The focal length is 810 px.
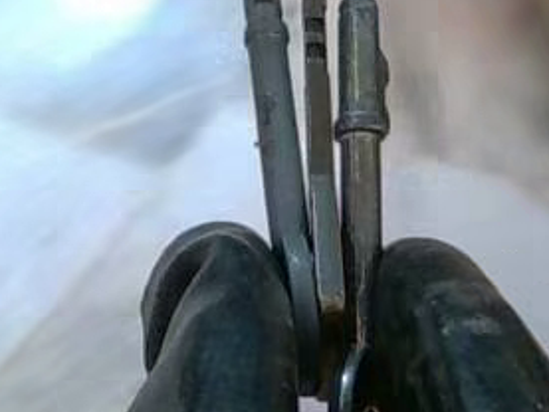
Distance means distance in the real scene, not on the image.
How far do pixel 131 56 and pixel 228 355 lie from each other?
3.169ft

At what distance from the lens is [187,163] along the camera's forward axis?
0.945 m

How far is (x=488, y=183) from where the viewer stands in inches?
38.00

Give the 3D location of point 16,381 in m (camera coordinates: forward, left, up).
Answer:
(0.814, 0.263, -0.180)

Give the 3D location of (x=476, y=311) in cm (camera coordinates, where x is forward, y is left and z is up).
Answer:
(7.2, -1.8, -1.0)

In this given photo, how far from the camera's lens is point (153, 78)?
98.9 cm

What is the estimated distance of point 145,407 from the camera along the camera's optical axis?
6.5cm

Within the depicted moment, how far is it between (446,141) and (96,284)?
45.1 cm

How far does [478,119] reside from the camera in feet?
3.293

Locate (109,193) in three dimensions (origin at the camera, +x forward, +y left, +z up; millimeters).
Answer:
(920, 186, 12)

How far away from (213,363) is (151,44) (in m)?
0.976

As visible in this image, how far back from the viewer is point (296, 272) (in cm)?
8.9

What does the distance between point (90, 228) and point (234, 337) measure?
85.4 centimetres

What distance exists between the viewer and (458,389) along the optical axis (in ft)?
0.208

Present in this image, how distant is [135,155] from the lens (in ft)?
3.091

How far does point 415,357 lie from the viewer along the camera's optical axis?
0.234ft
